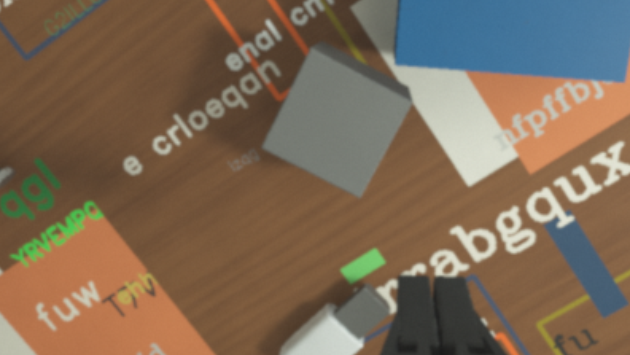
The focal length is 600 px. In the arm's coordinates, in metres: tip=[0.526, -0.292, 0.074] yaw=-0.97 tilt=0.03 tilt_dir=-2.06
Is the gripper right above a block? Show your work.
Block: pixel (338, 118)
Spot straight below the gripper: (412, 186)
Offset right in the image ≈ -0.026 m
Offset up in the image ≈ 0.033 m
Image right, in the arm's axes = (cos(yaw), sin(yaw)) = (cos(-0.97), sin(-0.97)) = (0.565, -0.825)
Image up, in the arm's axes = (-sin(yaw), cos(yaw)) = (0.825, 0.565)
Move = offset right × image right + offset up × image up = -0.026 × (0.565, -0.825) + 0.033 × (0.825, 0.565) = (0.013, 0.040) m
Goal = tip + move = (0.526, -0.292) + (0.013, 0.040) = (0.539, -0.252) m
Length of the move = √(0.013² + 0.040²) = 0.042 m
Lined up (within 0.02 m)? 0.042 ≥ 0.02, so no
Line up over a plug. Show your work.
Plug: pixel (333, 335)
Spot straight below the gripper: (412, 186)
Offset right in the image ≈ -0.030 m
Offset up in the image ≈ -0.058 m
Image right, in the arm's axes = (cos(yaw), sin(yaw)) = (cos(-0.97), sin(-0.97)) = (0.565, -0.825)
Image up, in the arm's axes = (-sin(yaw), cos(yaw)) = (0.825, 0.565)
Move = offset right × image right + offset up × image up = -0.030 × (0.565, -0.825) + (-0.058) × (0.825, 0.565) = (-0.065, -0.008) m
Goal = tip + move = (0.526, -0.292) + (-0.065, -0.008) = (0.461, -0.300) m
Length of the move = √((-0.065)² + (-0.008)²) = 0.065 m
Lined up before the move (within 0.02 m)? 0.065 ≥ 0.02, so no
